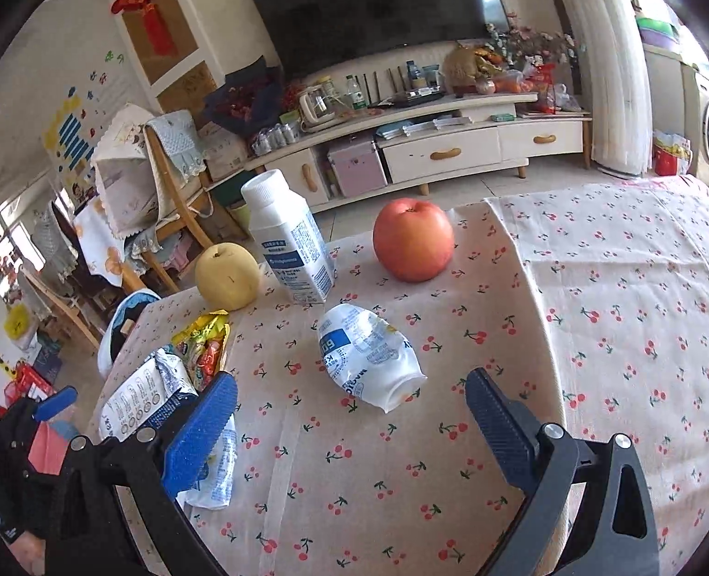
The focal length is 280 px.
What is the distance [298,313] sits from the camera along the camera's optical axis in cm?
28.7

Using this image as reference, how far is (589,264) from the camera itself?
19.9 centimetres

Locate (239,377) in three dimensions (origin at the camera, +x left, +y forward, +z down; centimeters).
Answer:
(11.0, 24.8, 8.6)

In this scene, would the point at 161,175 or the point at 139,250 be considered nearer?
the point at 161,175

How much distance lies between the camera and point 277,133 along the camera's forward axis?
1.12 metres

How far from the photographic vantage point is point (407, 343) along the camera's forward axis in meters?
0.20

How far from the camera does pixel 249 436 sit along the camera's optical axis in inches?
7.74

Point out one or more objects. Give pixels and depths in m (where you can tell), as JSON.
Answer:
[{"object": "crumpled white packet", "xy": [369, 358], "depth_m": 0.198}, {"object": "yellow pear", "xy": [227, 276], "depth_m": 0.293}, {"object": "desk", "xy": [605, 311]}, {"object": "upright white bottle", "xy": [287, 246], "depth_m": 0.242}, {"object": "red apple", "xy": [414, 239], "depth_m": 0.235}]

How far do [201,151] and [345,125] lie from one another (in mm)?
774

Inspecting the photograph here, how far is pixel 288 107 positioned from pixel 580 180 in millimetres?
1520

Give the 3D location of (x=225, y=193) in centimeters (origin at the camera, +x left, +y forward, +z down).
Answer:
(70.5, 138.8, -52.2)

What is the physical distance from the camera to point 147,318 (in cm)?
41.4

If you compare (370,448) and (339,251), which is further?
(339,251)

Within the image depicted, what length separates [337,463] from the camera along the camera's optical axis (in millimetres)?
164

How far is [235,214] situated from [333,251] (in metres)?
1.35

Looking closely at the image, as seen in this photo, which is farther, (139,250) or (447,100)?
(139,250)

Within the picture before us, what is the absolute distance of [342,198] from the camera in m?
1.30

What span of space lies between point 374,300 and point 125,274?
142.3 centimetres
